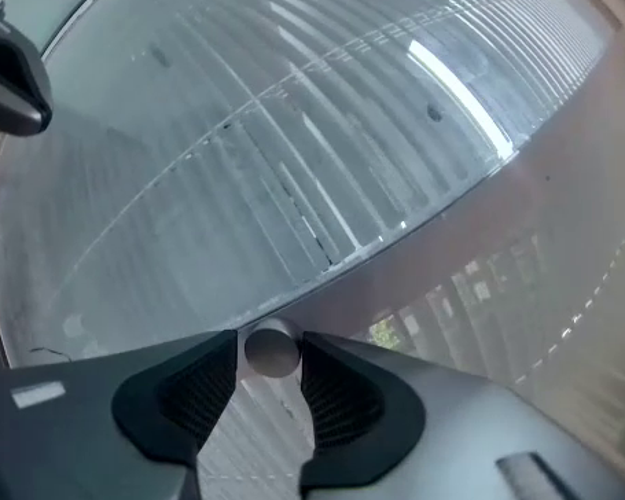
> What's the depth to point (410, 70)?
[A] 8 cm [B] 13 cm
[B]
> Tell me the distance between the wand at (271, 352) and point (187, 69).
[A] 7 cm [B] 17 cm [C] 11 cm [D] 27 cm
[D]
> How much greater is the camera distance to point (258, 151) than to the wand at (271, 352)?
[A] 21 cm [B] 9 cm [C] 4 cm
[C]
